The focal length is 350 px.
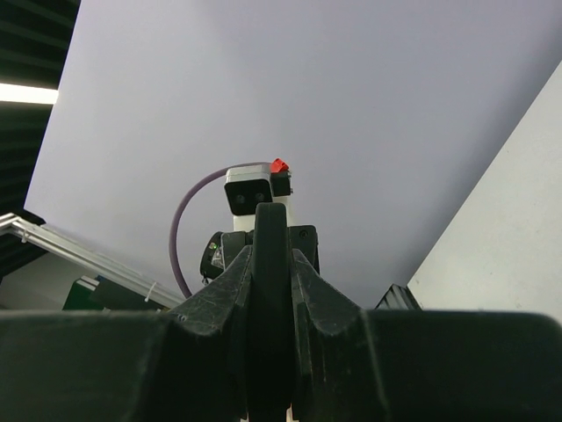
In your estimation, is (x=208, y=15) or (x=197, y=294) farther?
(x=208, y=15)

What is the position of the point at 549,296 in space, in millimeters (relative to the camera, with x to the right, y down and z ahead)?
(357, 115, 452)

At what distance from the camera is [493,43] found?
2.310ft

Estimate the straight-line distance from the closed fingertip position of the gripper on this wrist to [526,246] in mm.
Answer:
538

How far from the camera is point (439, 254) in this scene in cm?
73.9

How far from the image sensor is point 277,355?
90 mm

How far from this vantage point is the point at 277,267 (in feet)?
0.370

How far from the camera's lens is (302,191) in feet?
2.638

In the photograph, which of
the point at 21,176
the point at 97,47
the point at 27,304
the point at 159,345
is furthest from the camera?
the point at 27,304

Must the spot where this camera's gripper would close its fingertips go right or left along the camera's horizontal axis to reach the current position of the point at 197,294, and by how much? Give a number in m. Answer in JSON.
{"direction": "left", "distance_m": 0.018}

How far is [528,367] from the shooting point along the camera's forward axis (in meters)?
0.031

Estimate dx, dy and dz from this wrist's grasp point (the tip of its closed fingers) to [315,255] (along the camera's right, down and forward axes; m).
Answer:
(0.033, 0.019, 0.136)

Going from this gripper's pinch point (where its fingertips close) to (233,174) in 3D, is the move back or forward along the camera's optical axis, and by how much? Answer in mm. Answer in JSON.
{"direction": "forward", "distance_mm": 165}

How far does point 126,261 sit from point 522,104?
98.4cm

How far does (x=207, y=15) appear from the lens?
0.709m

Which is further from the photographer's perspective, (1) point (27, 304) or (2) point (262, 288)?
(1) point (27, 304)

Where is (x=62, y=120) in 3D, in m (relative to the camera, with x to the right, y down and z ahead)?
(-0.494, -0.205, 0.781)

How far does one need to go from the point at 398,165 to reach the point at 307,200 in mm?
218

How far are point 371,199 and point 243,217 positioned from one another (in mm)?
535

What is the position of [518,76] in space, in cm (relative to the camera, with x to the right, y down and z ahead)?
(50.3, -28.1, 71.8)

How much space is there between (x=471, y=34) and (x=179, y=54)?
0.609m

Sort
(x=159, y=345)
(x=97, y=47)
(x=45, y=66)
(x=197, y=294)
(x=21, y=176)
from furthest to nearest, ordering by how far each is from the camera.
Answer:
(x=21, y=176)
(x=45, y=66)
(x=97, y=47)
(x=197, y=294)
(x=159, y=345)

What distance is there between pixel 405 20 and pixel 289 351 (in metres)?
0.783

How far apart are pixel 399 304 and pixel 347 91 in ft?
1.604

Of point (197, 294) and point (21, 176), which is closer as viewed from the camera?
point (197, 294)

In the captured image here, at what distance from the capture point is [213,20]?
0.711 m

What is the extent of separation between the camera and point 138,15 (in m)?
0.714
